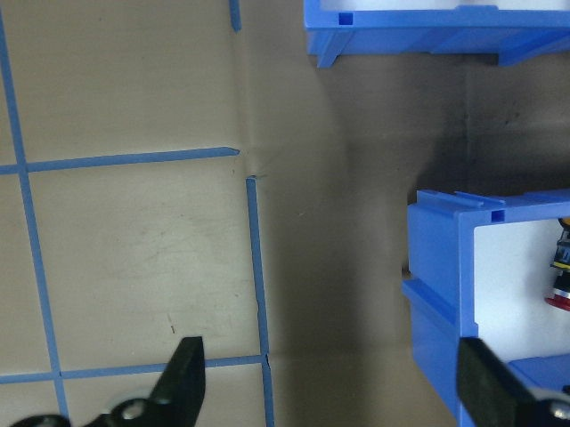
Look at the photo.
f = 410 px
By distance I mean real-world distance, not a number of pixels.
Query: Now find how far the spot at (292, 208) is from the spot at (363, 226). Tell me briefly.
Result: About 8.2 cm, straight-line.
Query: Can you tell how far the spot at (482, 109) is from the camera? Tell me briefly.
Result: Close to 44.3 cm.
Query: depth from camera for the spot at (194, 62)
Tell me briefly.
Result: It's about 42.9 cm away.
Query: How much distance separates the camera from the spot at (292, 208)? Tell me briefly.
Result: Maybe 45.3 cm.
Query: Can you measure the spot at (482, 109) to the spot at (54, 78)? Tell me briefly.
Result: About 45.3 cm.
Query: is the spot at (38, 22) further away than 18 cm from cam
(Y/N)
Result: Y
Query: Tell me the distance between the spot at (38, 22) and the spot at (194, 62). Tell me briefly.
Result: My estimate is 16.2 cm.
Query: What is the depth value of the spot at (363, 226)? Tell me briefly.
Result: I'd estimate 45.8 cm.
